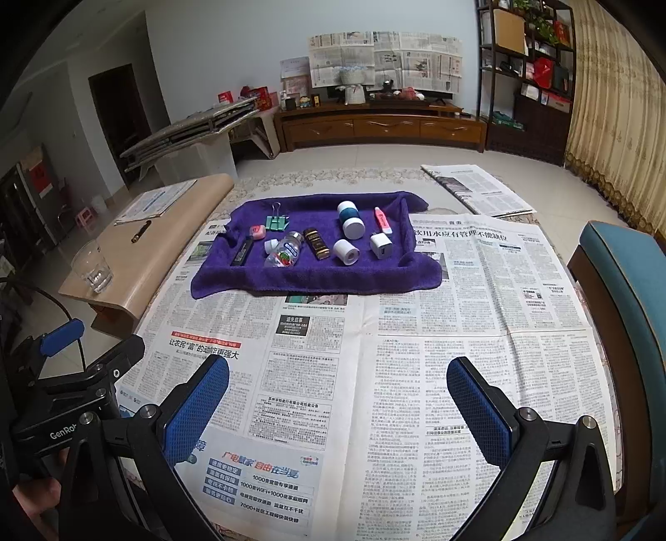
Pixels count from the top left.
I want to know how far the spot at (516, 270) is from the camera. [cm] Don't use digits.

Thirty-five centimetres.

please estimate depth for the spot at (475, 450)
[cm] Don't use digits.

Twenty centimetres.

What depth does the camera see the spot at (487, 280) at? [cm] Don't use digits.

Thirty-five centimetres.

